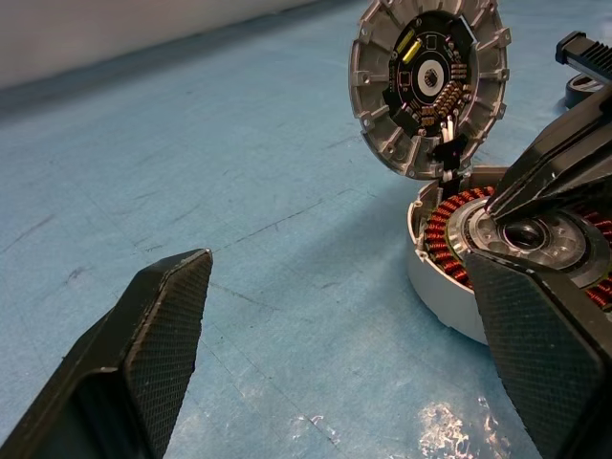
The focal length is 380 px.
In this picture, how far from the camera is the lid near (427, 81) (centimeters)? 16.7 centimeters
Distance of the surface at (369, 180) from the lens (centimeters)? 24.1 centimeters
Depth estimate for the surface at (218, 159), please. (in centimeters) 28.2 centimeters
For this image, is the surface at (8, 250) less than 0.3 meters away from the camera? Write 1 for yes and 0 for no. 1
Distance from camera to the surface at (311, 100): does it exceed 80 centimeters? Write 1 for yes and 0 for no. 0
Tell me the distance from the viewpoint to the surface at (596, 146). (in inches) 5.2 inches
